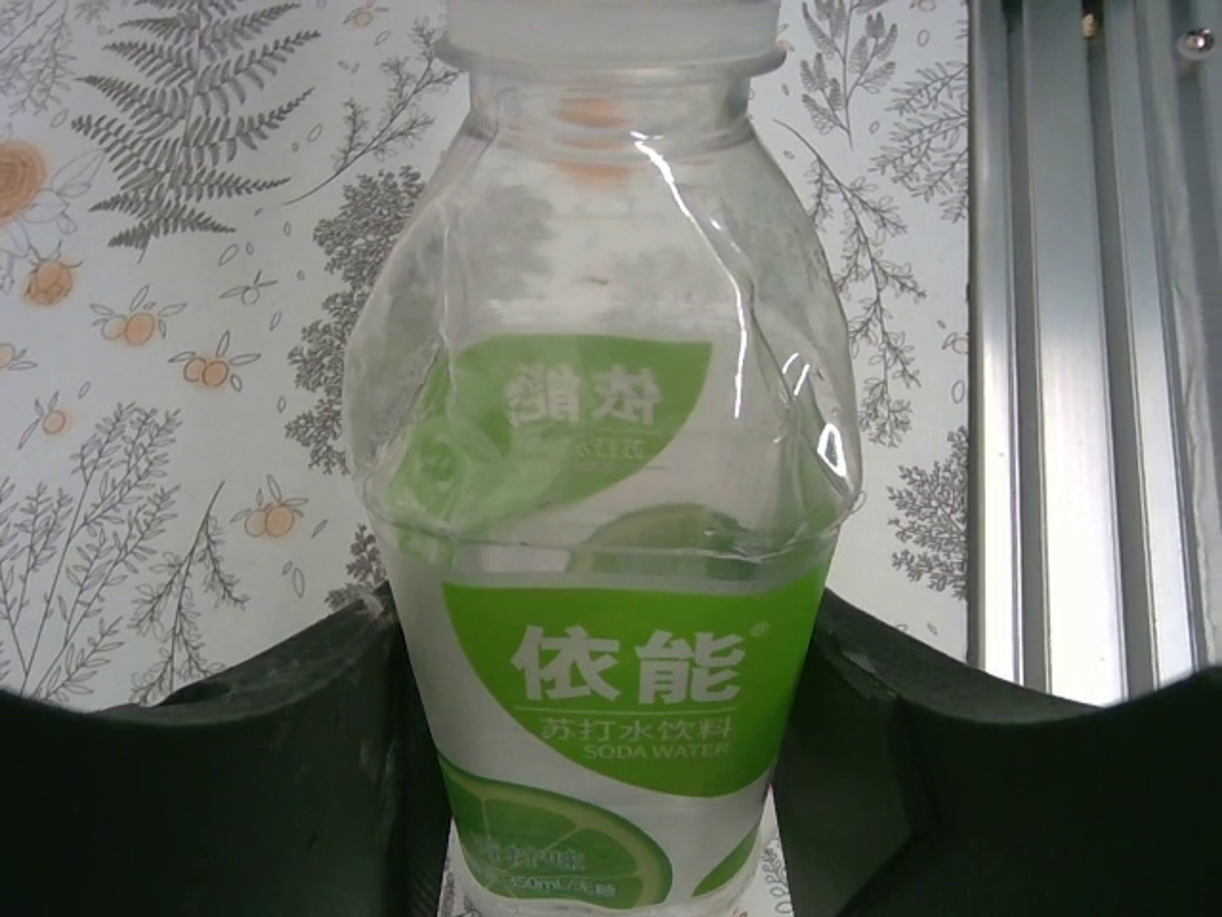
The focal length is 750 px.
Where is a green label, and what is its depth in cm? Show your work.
Pixel: (655, 688)
Opposite edges: (494, 693), (795, 679)
Span in the image = √((795 − 494)² + (693 − 679)²) = 301 px
True span ≈ 3.8 cm
Distance = focal length × true span / span in the image = 750 × 3.8 / 301 = 9.5 cm
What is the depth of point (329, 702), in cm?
7.5
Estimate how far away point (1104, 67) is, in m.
0.276
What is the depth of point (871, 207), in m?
0.264
